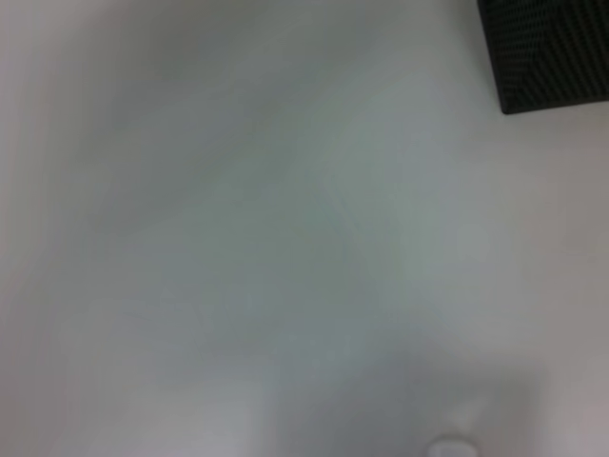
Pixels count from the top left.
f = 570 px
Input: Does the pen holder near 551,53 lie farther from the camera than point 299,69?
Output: No.
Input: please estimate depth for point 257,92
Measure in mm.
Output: 225 millimetres.
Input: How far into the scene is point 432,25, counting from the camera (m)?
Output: 0.226 metres.
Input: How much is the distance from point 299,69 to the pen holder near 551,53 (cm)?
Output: 9.3 centimetres.
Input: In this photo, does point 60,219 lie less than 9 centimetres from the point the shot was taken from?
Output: No.
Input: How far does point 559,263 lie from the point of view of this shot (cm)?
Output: 19.9 centimetres.
